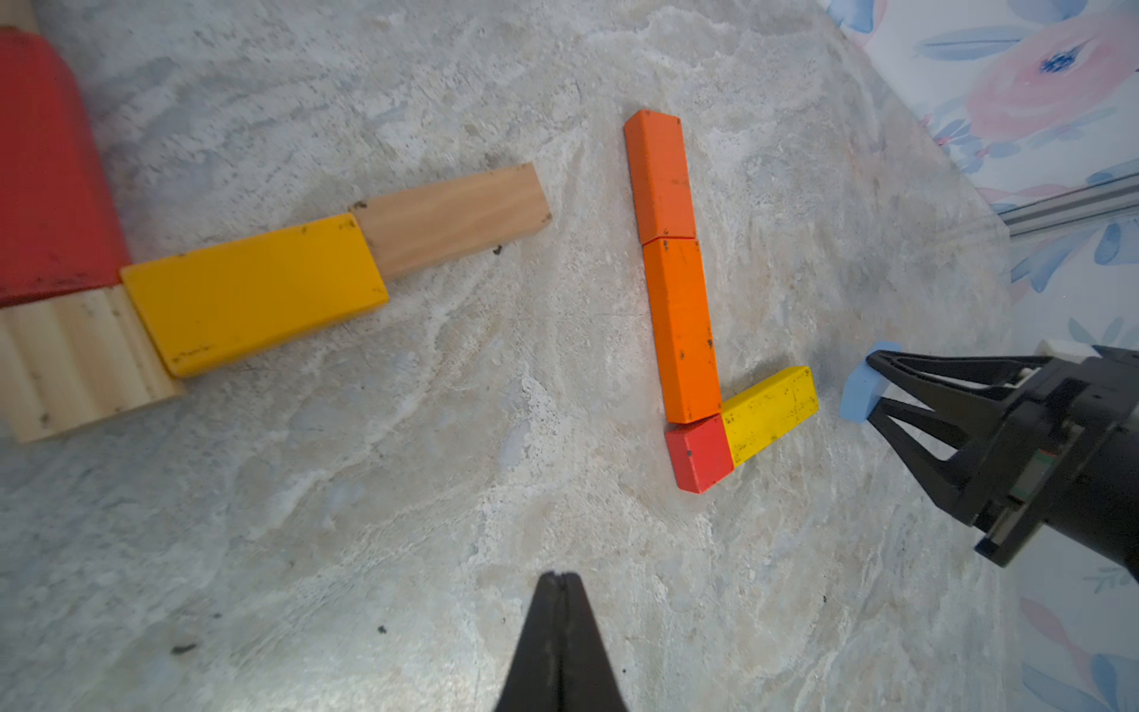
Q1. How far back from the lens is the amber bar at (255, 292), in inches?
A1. Roughly 4.6 in.

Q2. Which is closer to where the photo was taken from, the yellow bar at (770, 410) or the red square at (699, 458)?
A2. The red square.

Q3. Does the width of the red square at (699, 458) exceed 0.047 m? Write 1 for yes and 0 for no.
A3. 0

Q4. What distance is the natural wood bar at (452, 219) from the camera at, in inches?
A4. Roughly 5.9 in.

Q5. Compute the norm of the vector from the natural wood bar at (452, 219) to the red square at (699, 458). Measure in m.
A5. Roughly 0.157 m.

